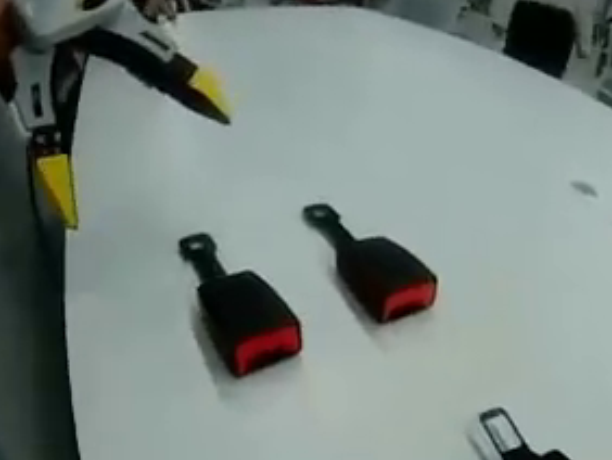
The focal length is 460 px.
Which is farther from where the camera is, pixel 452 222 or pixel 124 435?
pixel 452 222

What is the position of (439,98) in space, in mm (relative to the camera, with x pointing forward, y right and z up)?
(786, 232, 245)

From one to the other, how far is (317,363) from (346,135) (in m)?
0.379

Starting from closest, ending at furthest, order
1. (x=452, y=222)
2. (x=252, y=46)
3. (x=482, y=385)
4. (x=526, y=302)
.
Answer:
(x=482, y=385)
(x=526, y=302)
(x=452, y=222)
(x=252, y=46)

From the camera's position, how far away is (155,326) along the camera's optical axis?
1.035 ft

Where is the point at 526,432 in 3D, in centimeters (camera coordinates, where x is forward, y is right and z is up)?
(25.3, 14.4, -12.8)

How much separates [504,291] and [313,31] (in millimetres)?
1096

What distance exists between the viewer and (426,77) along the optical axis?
0.916m

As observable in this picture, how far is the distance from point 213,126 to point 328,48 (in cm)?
55.8

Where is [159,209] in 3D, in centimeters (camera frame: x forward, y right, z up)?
(44.4, -14.5, 2.5)

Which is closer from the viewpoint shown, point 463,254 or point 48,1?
point 48,1

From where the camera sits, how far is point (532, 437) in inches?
9.84

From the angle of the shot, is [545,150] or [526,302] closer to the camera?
[526,302]

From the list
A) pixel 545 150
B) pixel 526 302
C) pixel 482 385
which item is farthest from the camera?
pixel 545 150

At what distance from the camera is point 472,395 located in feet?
0.914

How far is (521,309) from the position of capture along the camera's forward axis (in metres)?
0.359

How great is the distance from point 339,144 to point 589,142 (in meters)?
0.526

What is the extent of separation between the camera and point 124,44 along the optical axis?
27.7 cm

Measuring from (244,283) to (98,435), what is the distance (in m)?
0.142

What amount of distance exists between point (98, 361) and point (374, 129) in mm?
478

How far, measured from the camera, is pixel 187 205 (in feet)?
1.488

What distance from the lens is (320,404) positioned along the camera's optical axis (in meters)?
0.268

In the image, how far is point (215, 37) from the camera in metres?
1.175
